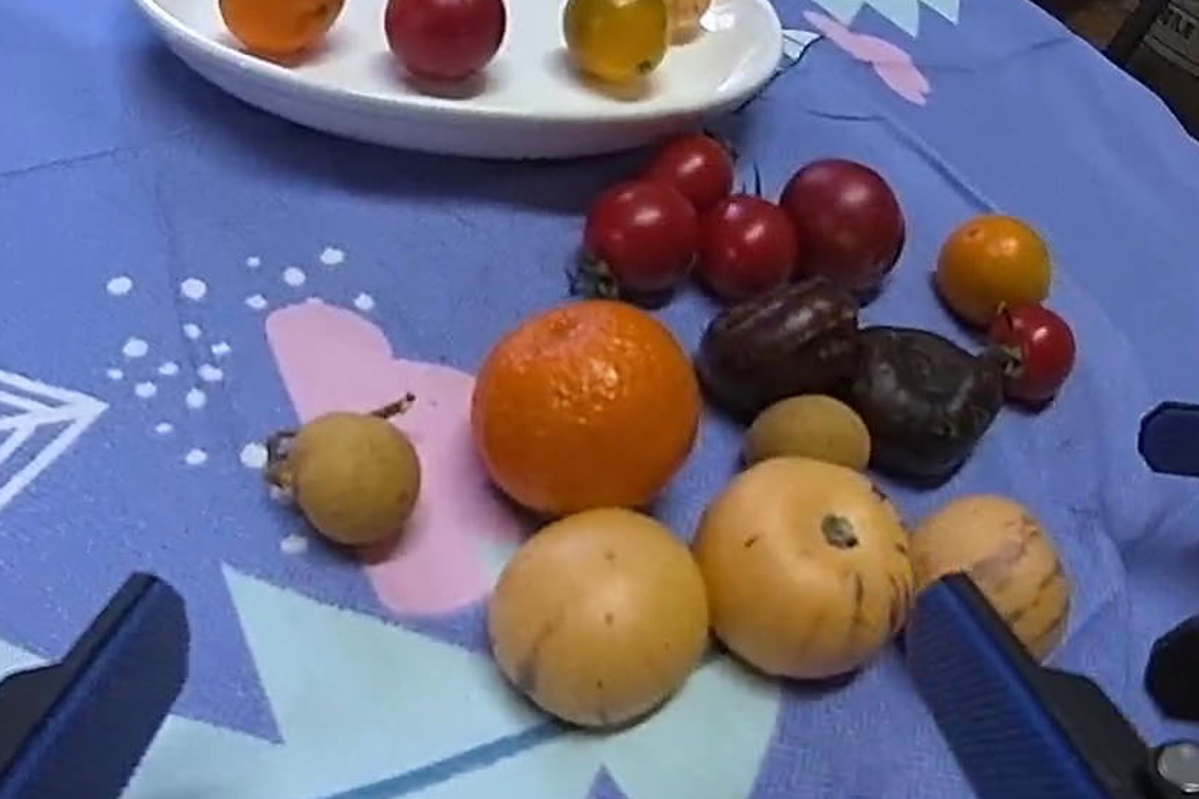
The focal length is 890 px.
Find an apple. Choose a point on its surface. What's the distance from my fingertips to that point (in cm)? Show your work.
Where the fingertips would meet: pixel (542, 554), depth ≈ 13.1 cm
Apple: pixel (445, 18), depth ≈ 26.6 cm
Ahead = object depth - fingertip depth = 26.6 - 13.1 = 13.5 cm
Right of the fingertips ≈ -3.1 cm
Down from the fingertips ≈ -13.1 cm
Total distance = √(ahead² + right² + down²) = √(13.5² + (-3.1)² + (-13.1)²) = 19.1 cm
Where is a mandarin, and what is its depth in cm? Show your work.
Position in the image: (589, 394)
Opposite edges: (470, 417), (699, 396)
Size in the image = √((699 - 470)² + (417 - 396)²) = 230 px
True size ≈ 4.5 cm
Depth = focal length × true size / size in the image = 890 × 4.5 / 230 = 17.4 cm
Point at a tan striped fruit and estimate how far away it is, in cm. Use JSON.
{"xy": [981, 538], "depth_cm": 15.7}
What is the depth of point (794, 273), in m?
0.253
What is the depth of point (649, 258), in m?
0.230
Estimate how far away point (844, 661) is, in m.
0.151
